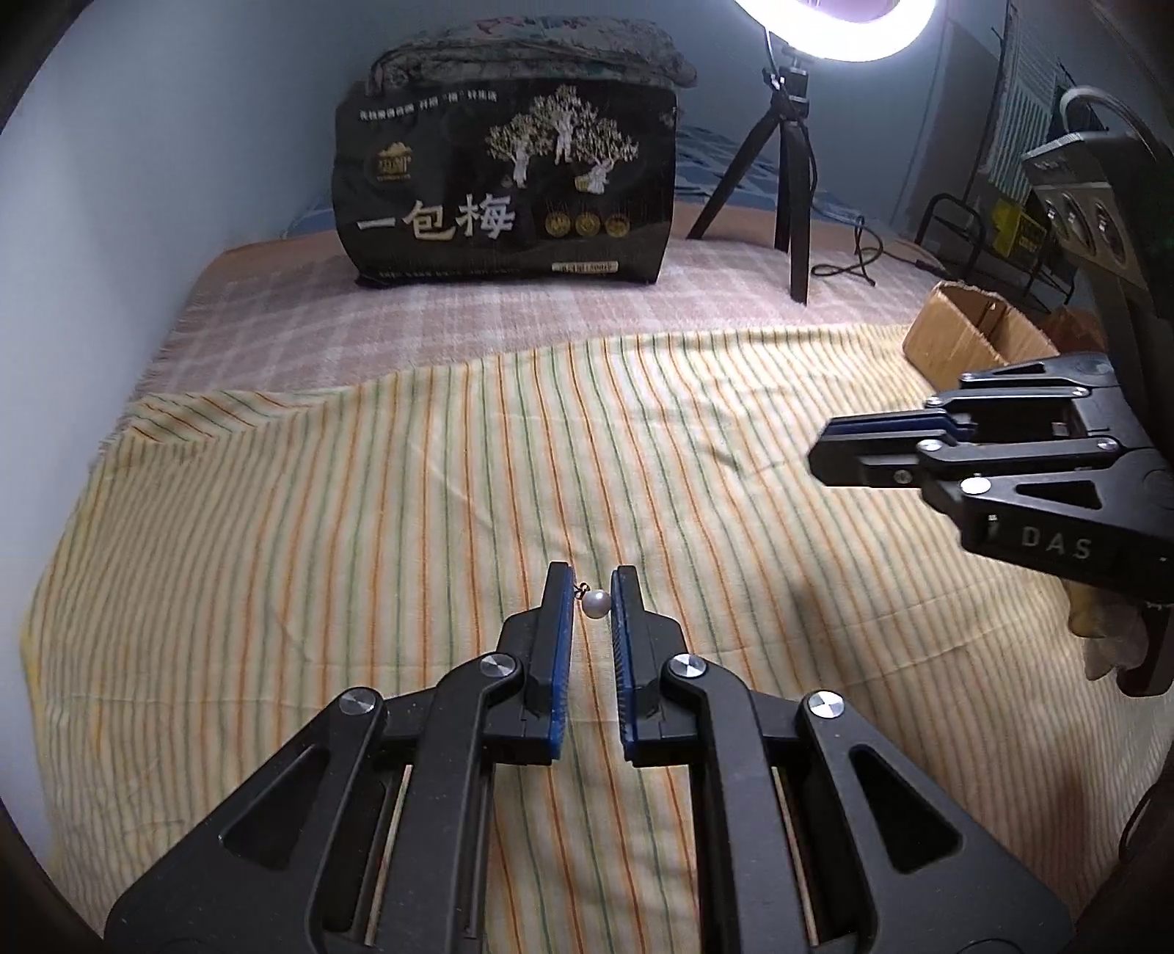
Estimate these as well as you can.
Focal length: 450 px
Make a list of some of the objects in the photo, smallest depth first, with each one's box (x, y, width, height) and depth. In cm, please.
- black tripod: [688, 34, 126, 271]; 24.8 cm
- black plastic package: [332, 79, 345, 205]; 25.3 cm

